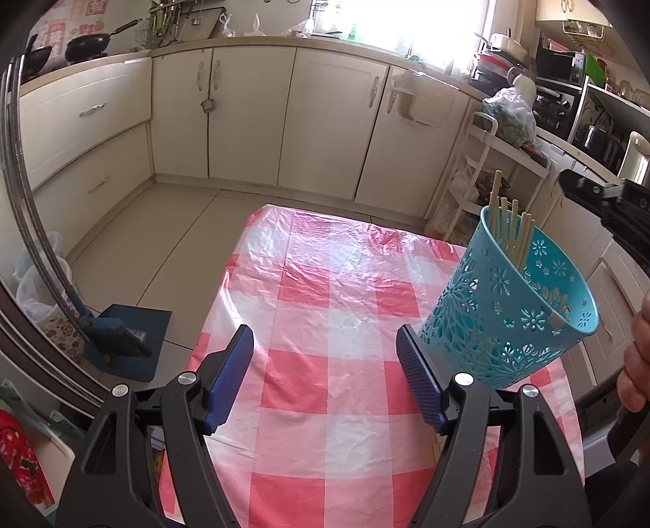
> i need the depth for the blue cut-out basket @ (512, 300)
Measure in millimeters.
107 millimeters
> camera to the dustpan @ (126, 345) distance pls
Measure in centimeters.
38.1 centimeters
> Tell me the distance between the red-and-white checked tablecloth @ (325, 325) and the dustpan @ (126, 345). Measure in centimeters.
44.8 centimeters
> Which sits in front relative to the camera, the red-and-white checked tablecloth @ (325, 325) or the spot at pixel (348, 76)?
the red-and-white checked tablecloth @ (325, 325)
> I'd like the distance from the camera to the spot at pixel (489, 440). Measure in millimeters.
164 millimeters
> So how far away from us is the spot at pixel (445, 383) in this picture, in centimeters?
7.1 centimeters
